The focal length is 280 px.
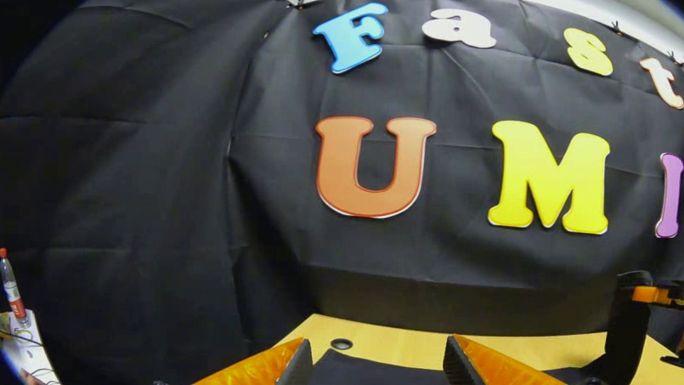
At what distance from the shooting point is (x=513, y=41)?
1.899 feet

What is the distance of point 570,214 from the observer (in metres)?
0.48

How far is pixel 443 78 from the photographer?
2.115ft

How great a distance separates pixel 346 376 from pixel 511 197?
1.858 feet

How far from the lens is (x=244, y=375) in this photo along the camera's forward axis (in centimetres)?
8.7

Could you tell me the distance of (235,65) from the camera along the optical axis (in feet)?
2.71

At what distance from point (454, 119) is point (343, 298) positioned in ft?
1.98

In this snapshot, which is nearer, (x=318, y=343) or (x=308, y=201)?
(x=318, y=343)

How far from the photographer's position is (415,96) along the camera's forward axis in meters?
0.67

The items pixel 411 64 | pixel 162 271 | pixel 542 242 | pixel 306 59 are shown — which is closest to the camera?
pixel 542 242

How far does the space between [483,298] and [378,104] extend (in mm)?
628

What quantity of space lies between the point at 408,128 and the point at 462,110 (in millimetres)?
153

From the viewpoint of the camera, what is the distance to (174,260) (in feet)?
2.04

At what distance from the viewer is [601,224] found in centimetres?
43.0

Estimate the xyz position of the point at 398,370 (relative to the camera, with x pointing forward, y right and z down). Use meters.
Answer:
(0.405, 0.097, 0.384)

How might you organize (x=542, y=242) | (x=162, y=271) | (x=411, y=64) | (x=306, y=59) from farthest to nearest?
(x=306, y=59)
(x=411, y=64)
(x=162, y=271)
(x=542, y=242)

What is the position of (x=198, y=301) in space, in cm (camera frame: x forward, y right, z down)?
(63.8, -42.1, 32.4)

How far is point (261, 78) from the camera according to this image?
808 mm

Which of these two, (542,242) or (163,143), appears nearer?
(542,242)

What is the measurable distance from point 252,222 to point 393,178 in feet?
1.39

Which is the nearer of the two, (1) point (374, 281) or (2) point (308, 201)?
(1) point (374, 281)

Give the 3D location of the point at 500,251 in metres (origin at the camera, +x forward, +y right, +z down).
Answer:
(0.535, 0.365, 0.148)

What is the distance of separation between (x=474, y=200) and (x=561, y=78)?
19.62 inches
